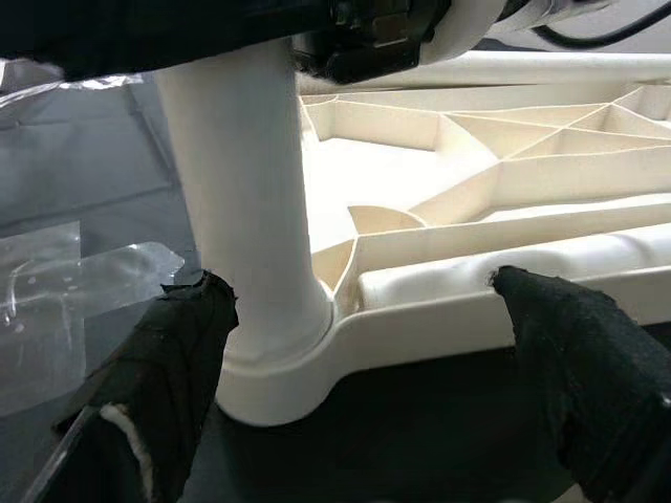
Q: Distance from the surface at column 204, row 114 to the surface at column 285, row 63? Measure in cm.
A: 2.5 cm
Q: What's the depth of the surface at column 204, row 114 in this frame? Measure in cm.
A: 11.0 cm
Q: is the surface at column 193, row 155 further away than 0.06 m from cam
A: Yes
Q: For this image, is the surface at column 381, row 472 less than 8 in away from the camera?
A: Yes
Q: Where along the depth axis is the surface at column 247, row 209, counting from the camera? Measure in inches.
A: 4.9 in
